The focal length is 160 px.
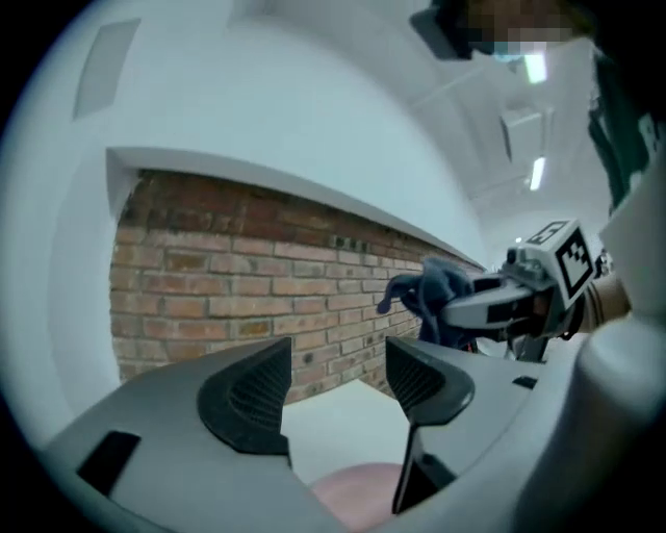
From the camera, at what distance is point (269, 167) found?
33.7cm

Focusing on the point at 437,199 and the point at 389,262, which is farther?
the point at 437,199

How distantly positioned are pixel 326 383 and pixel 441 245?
3.952 ft

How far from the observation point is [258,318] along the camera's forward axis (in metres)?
0.424

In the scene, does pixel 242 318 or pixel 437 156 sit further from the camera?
pixel 437 156

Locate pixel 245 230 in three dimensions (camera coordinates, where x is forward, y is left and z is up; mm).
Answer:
(428, 272, 101)

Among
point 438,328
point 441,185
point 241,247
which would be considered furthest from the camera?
point 441,185

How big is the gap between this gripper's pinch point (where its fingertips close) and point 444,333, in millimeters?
99

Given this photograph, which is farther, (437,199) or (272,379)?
(437,199)

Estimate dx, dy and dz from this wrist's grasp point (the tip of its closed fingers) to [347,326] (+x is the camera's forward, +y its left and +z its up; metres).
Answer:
(0.488, -0.036, -0.194)

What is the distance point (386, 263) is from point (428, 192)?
0.585 metres

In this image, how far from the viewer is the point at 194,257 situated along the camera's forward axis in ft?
1.121

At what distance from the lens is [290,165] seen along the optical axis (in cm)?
36.7

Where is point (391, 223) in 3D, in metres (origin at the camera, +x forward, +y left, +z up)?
(0.711, -0.265, 0.194)

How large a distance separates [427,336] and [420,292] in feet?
0.149

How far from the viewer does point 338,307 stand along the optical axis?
23.17 inches

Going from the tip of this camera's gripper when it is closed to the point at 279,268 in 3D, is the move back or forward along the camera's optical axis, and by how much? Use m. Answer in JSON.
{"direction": "forward", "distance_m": 0.370}

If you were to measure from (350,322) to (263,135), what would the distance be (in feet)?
2.248

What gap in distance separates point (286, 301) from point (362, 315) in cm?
33.7

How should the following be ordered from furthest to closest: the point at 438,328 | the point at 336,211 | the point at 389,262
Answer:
the point at 389,262
the point at 336,211
the point at 438,328

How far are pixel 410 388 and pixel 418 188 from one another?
993mm

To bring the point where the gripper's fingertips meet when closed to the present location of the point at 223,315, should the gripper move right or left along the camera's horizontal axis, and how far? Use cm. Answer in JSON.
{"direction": "left", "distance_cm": 31.9}

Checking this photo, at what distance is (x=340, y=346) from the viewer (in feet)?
1.864

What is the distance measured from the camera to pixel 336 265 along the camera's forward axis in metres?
0.608

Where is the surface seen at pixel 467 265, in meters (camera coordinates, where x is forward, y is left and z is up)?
(1.942, -1.961, -0.027)

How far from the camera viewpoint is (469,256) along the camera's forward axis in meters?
1.523

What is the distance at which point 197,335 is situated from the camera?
318 millimetres
